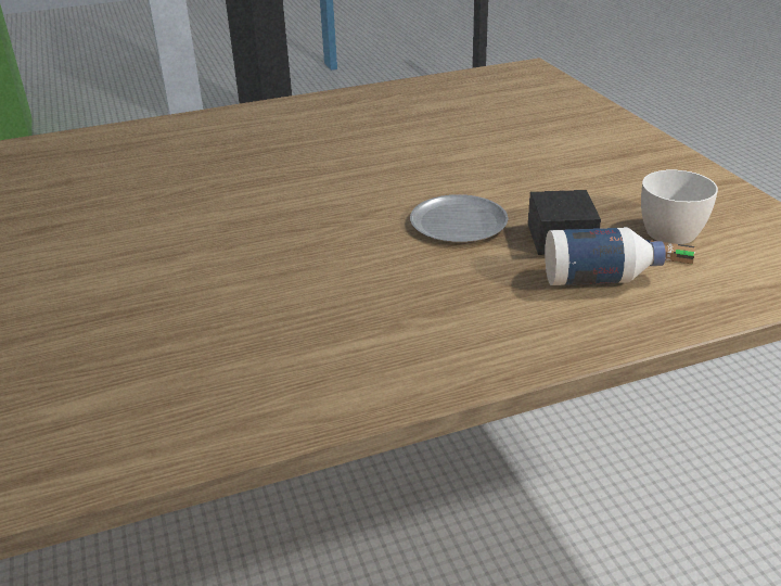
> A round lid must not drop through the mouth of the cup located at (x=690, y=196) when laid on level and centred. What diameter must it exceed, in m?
0.091
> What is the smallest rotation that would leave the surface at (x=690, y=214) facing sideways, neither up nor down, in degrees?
5
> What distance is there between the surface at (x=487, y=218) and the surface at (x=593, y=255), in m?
0.221
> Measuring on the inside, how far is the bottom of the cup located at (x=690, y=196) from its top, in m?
0.064
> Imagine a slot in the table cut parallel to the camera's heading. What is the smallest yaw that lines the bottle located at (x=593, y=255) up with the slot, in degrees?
89
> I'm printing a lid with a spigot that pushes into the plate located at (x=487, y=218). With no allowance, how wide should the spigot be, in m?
0.130
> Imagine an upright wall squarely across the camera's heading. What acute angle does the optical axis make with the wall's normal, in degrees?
34
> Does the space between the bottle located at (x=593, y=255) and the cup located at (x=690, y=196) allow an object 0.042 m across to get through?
yes
